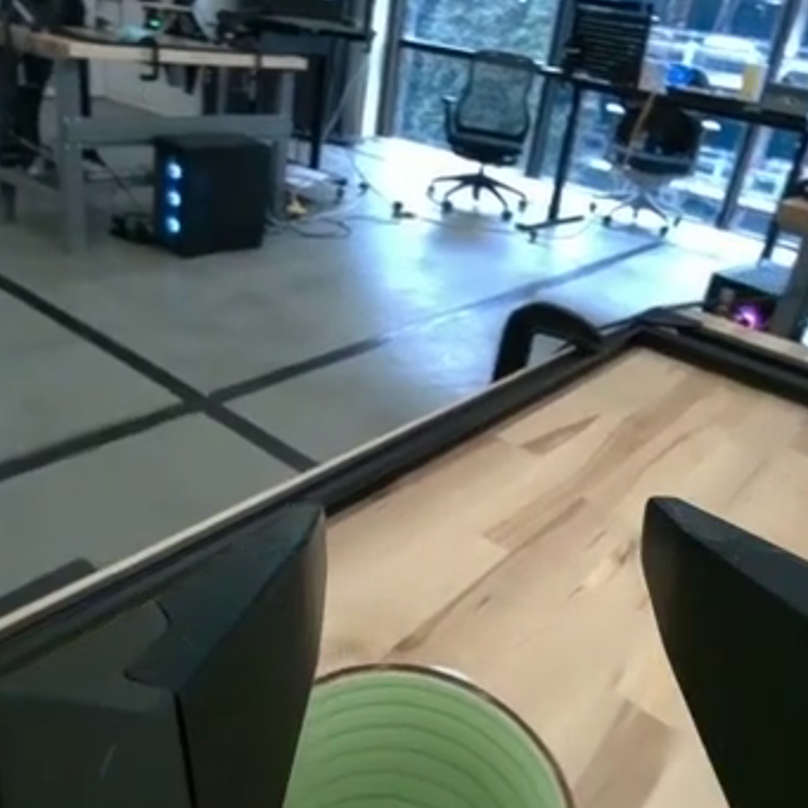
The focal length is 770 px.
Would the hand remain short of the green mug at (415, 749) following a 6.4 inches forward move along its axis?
No
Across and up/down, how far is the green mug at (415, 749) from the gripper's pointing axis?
Left by 0.4 inches, down by 4.6 inches
